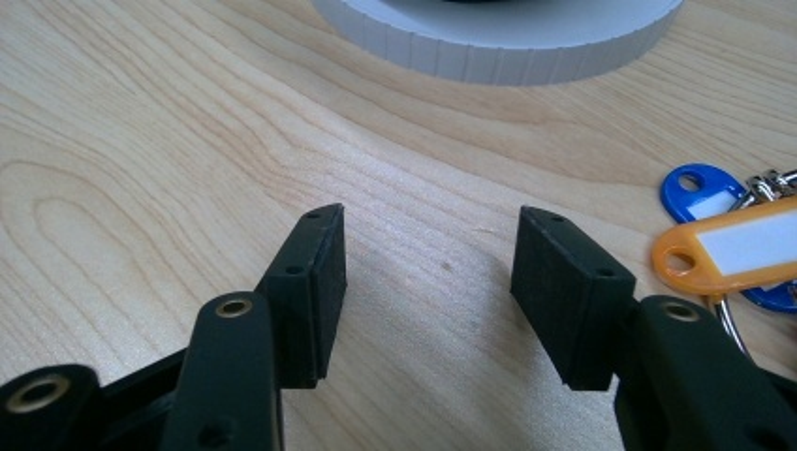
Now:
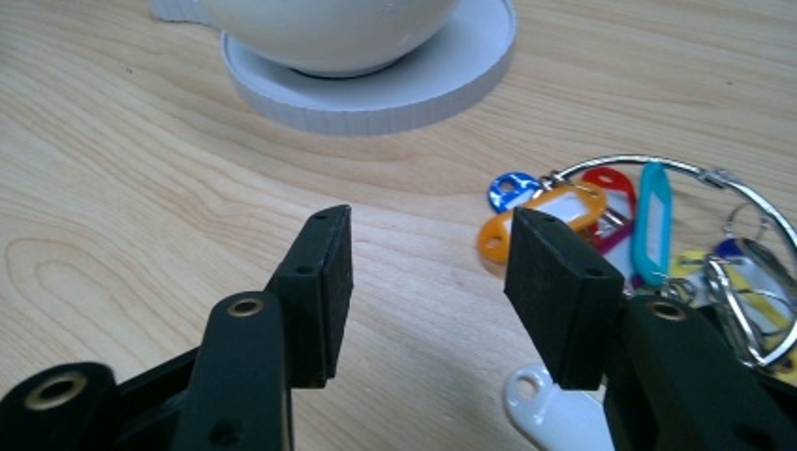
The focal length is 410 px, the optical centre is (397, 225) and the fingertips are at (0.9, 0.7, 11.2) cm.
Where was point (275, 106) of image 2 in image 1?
[369, 26]
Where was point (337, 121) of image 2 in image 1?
[453, 57]
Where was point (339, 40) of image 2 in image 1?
out of view
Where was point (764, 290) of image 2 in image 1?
out of view
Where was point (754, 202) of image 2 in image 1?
out of view
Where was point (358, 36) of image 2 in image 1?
out of view
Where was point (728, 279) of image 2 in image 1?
out of view
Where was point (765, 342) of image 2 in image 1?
out of view
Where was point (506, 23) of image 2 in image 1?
out of view
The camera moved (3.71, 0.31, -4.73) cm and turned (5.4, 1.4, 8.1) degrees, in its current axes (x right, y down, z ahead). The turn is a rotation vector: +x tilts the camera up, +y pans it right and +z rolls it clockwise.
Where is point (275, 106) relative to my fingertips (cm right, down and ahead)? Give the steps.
Match in image 1: (369, 26)
Lens distortion: small
Without the rotation = (369, 26) rotated by (-5.4, -1.4, -8.1) degrees = (336, 78)
Shift in x = 336 − 275 = 61 px
Pixels from centre = 336 − 397 = -61 px
Depth = (focal length × move right − pixels from centre × move ahead) / shift = (410 × 3.71 − (-61) × (-4.73)) / 61 = (1521.1 − 288.53) / 61 = 1232.57 / 61 = 20.2 cm
Right of the camera = (x − centre x) × depth / focal length = (275 − 397) × 20.2 / 410 = -6.0 cm
Down from the camera = (y − centre y) × depth / focal length = (106 − 225) × 20.2 / 410 = -5.9 cm
From the fingertips = (right, down, depth) − fingertips = (-6.0, -5.9, 20.2) − (0.9, 0.7, 11.2) = (-6.9, -6.6, 9.0) cm
Between the fingers? no
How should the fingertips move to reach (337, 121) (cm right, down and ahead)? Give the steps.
Match in image 1: (453, 57)
Lens distortion: small
Without the rotation = (453, 57) rotated by (-5.4, -1.4, -8.1) degrees = (420, 96)
Shift in x = 420 − 337 = 83 px
Pixels from centre = 420 − 397 = 23 px
Depth = (focal length × move right − pixels from centre × move ahead) / shift = (410 × 3.71 − 23 × (-4.73)) / 83 = (1521.1 − (-108.79)) / 83 = 1629.89 / 83 = 19.6 cm
Right of the camera = (x − centre x) × depth / focal length = (337 − 397) × 19.6 / 410 = -2.9 cm
Down from the camera = (y − centre y) × depth / focal length = (121 − 225) × 19.6 / 410 = -5.0 cm
From the fingertips = (right, down, depth) − fingertips = (-2.9, -5.0, 19.6) − (0.9, 0.7, 11.2) = (-3.8, -5.7, 8.4) cm
Between the fingers? no
